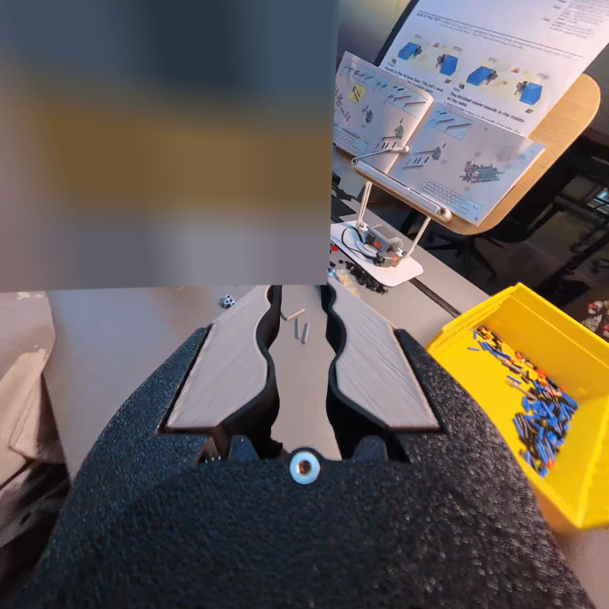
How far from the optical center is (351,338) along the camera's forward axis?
9.1 cm

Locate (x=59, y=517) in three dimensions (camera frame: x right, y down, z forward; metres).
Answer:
(-0.195, 0.169, 0.203)

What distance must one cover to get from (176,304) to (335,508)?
0.362 meters

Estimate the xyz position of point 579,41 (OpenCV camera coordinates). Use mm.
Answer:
(370, -354, 343)

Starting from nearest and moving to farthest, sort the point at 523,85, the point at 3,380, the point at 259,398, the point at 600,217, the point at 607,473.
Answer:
the point at 259,398 → the point at 3,380 → the point at 607,473 → the point at 523,85 → the point at 600,217

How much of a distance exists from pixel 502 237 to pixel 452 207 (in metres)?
1.718

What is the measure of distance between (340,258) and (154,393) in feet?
1.658

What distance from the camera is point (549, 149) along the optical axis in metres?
0.362

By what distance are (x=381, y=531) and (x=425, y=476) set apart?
1.4 centimetres

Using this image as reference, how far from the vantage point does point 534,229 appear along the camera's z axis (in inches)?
71.07

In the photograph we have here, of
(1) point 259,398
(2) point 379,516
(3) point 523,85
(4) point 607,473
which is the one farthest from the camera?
(3) point 523,85

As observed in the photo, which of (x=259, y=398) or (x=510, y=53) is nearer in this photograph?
(x=259, y=398)

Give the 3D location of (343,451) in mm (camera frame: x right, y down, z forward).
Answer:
(42, 159, 276)

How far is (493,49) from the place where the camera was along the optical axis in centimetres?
38.3

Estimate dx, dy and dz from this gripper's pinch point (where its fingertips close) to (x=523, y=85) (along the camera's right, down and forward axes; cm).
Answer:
(31.5, -30.2, 21.5)

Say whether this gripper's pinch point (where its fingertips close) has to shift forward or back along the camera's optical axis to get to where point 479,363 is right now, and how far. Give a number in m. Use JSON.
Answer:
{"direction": "forward", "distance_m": 0.276}

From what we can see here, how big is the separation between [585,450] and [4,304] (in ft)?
2.184

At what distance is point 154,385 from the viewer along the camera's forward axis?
0.241 feet

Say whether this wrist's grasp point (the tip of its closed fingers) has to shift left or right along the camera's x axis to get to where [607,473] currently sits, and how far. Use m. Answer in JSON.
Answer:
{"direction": "right", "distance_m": 0.316}

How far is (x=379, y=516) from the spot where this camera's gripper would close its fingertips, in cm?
12.0

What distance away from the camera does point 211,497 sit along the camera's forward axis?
0.156 ft

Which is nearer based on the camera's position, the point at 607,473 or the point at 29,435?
the point at 29,435

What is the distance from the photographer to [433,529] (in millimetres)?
44

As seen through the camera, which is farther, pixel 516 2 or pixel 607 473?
pixel 516 2

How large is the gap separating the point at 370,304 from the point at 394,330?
0.381m

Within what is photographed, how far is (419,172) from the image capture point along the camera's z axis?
0.440 meters

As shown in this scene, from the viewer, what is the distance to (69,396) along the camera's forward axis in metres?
0.248
